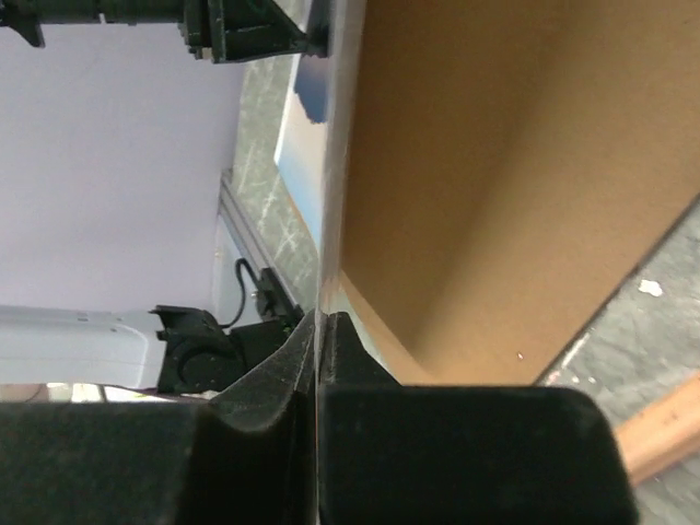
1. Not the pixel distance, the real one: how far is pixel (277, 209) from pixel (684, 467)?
0.431 m.
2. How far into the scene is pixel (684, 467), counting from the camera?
0.194 m.
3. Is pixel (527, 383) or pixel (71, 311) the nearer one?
Pixel (527, 383).
